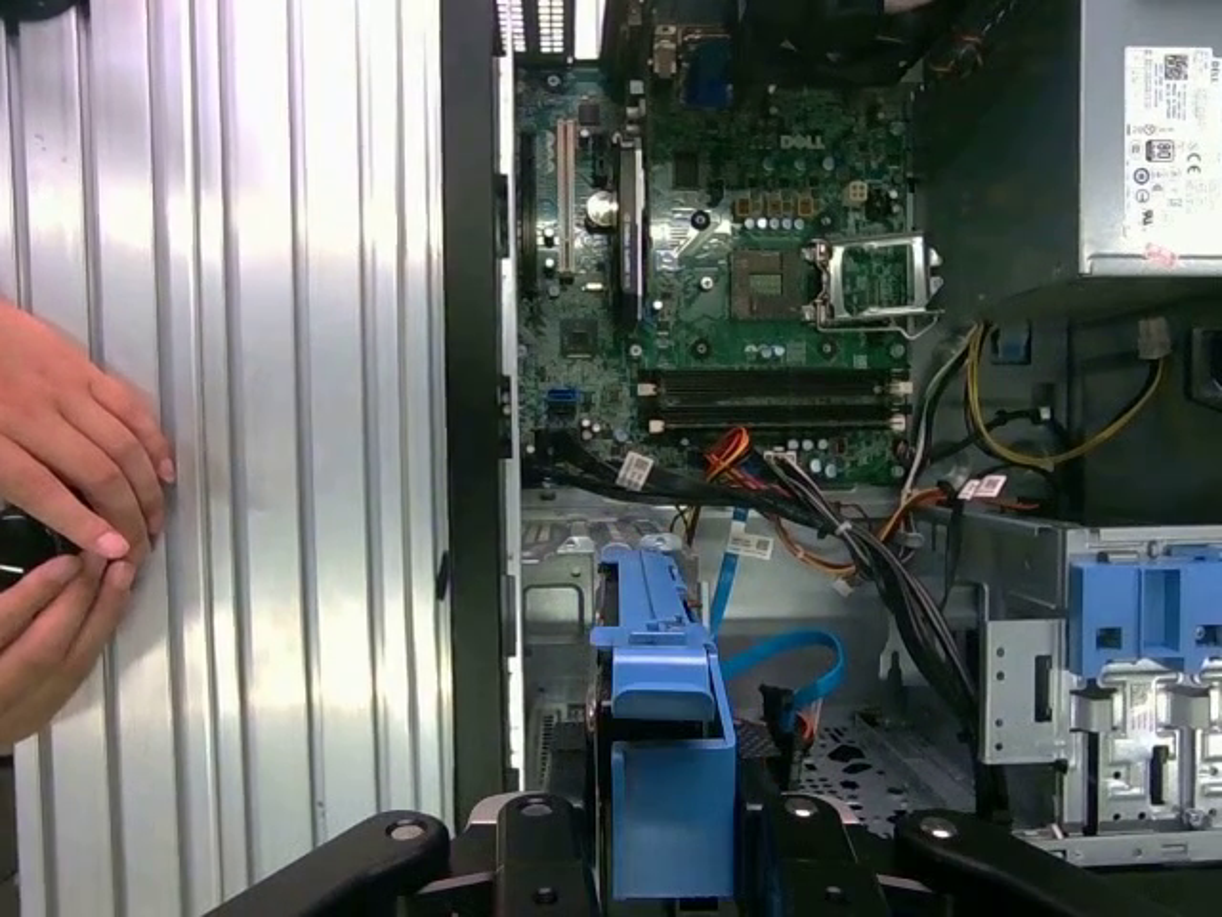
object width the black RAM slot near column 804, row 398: 33mm
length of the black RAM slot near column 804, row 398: 147mm
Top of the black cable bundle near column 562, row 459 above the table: 87mm
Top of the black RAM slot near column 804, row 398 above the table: 26mm
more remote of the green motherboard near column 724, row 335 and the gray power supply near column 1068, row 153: the green motherboard
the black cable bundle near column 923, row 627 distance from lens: 353mm
